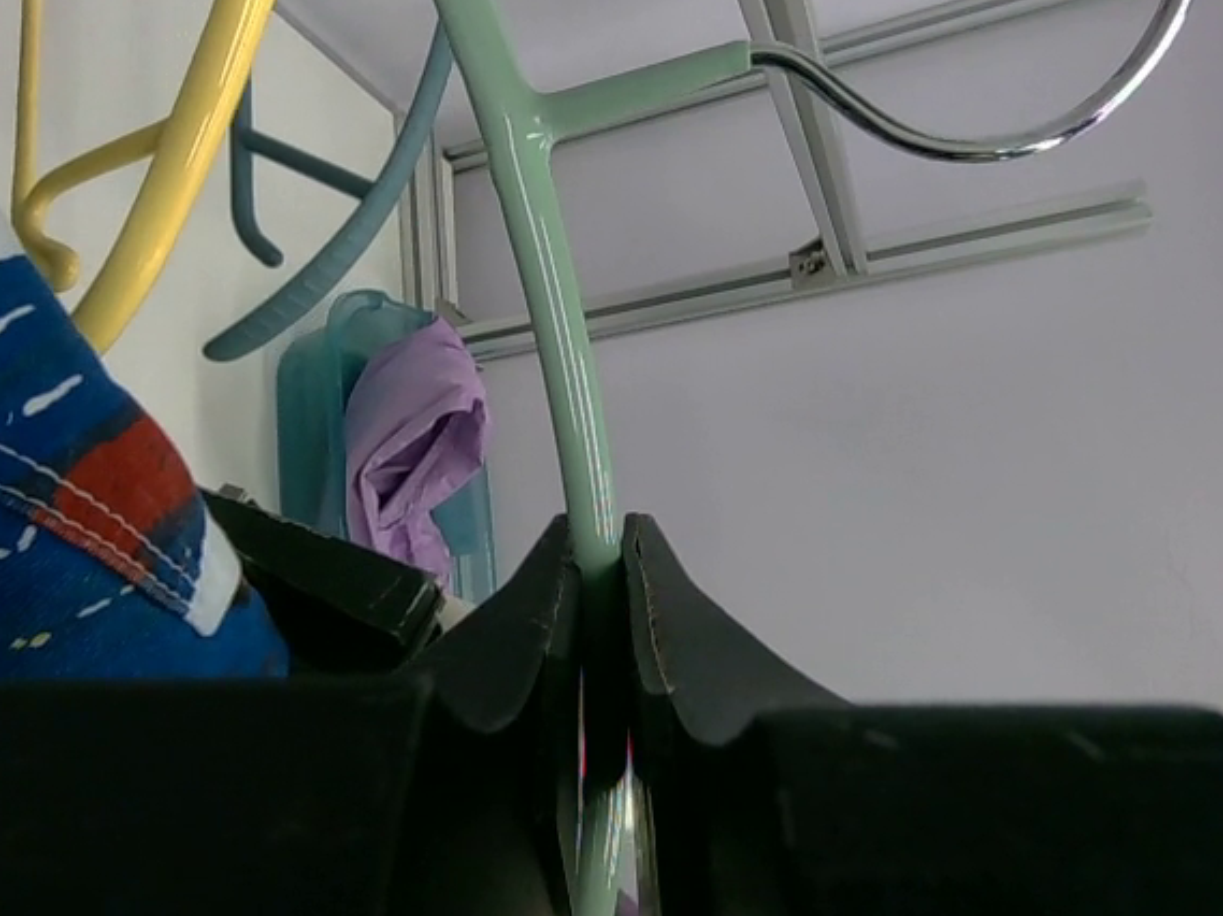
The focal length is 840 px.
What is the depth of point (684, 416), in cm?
98.2
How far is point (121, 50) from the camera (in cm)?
63.4
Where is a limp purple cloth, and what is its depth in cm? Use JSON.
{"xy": [418, 403], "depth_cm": 65.9}
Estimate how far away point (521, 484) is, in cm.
104.2
